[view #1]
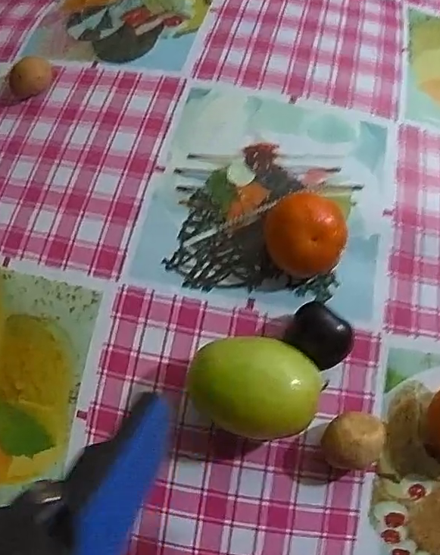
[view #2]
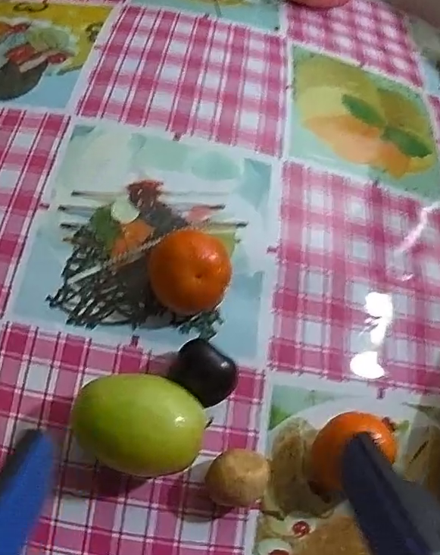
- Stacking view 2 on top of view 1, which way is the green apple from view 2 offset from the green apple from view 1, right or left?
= left
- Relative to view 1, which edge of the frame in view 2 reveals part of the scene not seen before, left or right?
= right
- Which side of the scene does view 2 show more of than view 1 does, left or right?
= right
